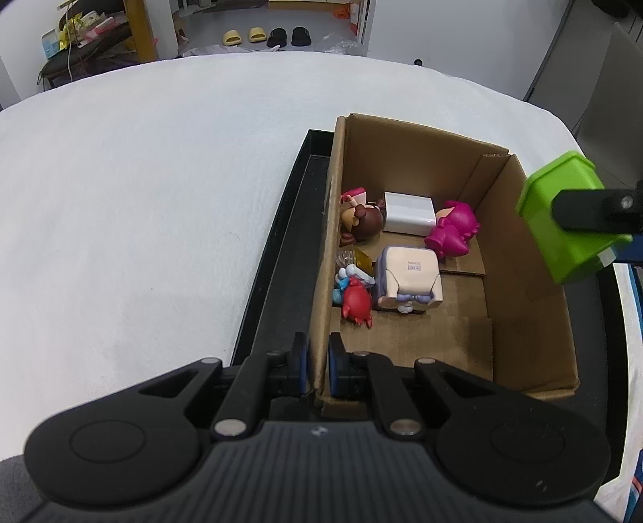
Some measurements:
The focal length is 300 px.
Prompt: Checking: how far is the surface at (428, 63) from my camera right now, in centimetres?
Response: 110.5

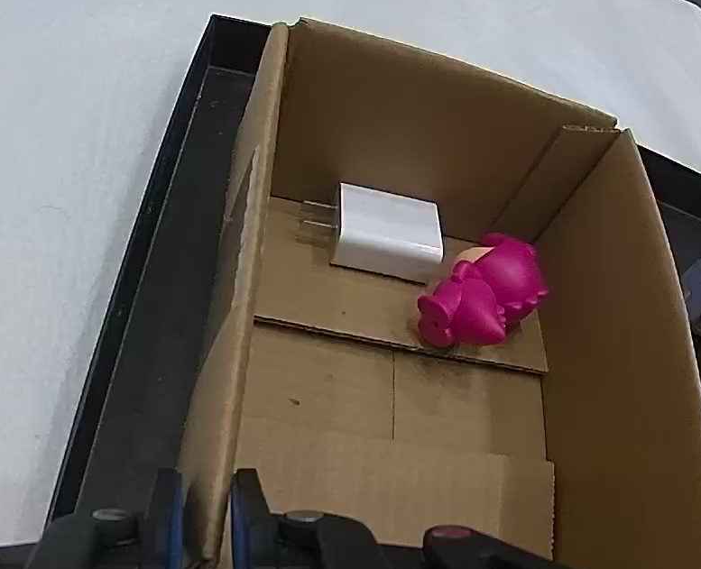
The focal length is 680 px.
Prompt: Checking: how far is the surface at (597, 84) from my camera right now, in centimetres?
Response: 44.5

